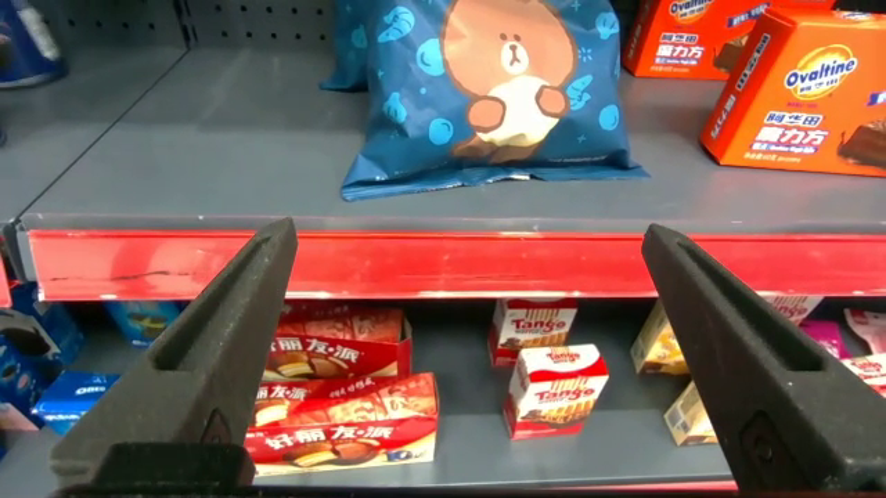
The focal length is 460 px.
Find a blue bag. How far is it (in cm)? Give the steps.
Pixel: (493, 71)
Edges: (371, 99), (616, 80)
Size in the image = √((616 − 371)² + (99 − 80)²) = 246 px
Real size ≈ 15.9 cm
Distance = focal length × real size ÷ size in the image = 460 × 15.9 ÷ 246 = 29.7 cm
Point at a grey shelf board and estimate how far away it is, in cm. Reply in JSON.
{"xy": [57, 115], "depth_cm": 34.9}
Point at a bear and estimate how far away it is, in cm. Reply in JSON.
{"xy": [505, 39], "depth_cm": 28.5}
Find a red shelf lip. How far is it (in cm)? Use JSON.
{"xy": [97, 264], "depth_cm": 25.8}
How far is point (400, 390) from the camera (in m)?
0.513
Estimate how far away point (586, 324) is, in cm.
73.3
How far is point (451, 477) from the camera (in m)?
0.548
